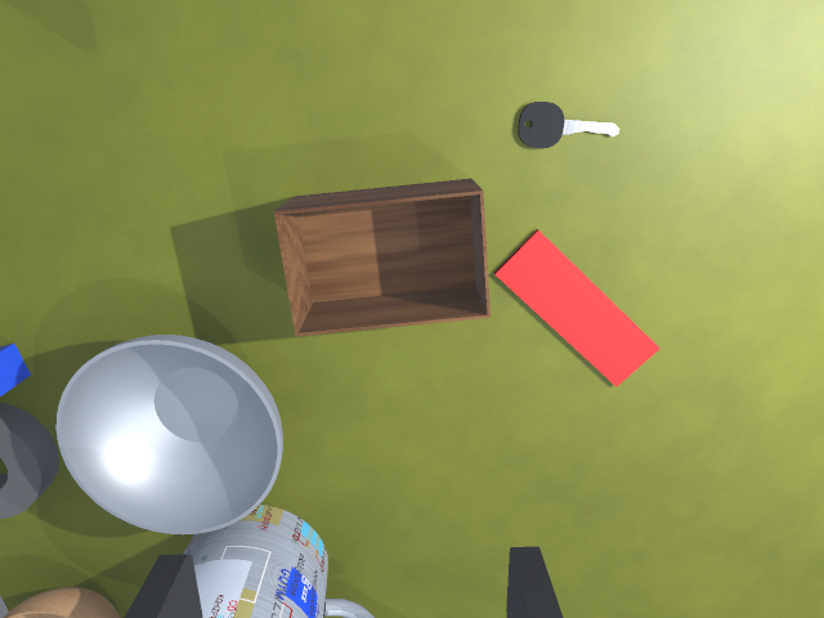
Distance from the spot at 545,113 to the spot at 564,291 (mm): 96
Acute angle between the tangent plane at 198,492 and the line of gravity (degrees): 39
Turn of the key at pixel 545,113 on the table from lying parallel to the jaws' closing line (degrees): 5
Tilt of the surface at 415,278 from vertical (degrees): 90
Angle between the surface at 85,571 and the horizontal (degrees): 0
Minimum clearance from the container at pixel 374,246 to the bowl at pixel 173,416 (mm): 36
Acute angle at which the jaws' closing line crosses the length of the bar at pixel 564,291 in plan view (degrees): 43
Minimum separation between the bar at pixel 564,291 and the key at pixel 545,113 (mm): 42
